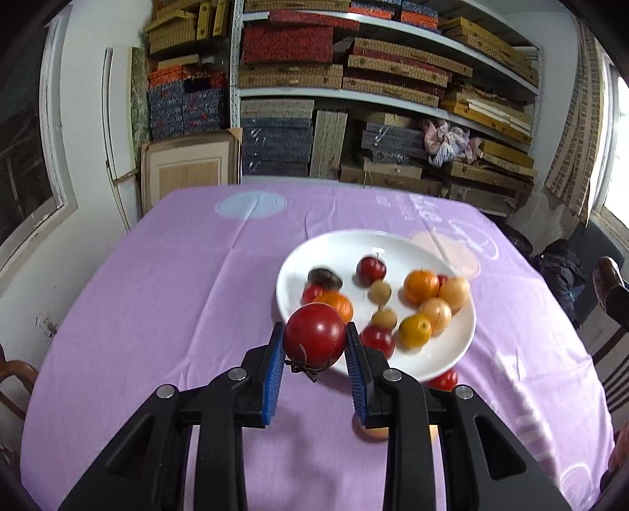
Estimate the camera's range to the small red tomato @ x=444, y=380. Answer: about 7.8 inches
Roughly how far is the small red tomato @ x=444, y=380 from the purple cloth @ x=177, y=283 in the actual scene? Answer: about 14.4 inches
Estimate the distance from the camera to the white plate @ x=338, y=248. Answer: about 14.5 inches
